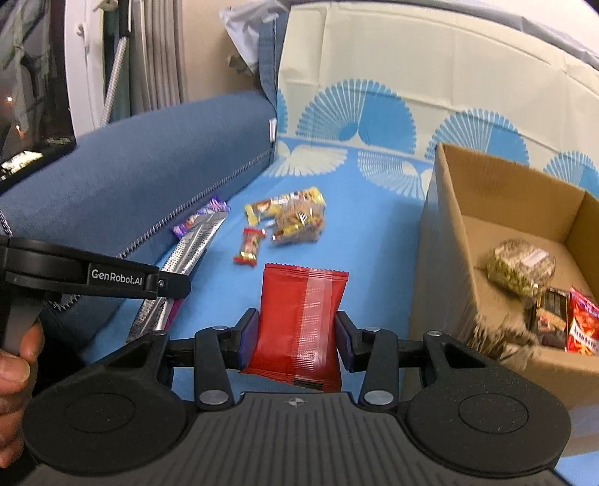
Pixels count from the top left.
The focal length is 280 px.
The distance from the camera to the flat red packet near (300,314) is 14.7cm.
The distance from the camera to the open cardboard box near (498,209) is 34.3cm.
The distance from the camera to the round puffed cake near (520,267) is 22.3cm.
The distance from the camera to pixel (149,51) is 65.1cm.
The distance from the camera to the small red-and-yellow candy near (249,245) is 34.0cm.
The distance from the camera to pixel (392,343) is 8.4cm.
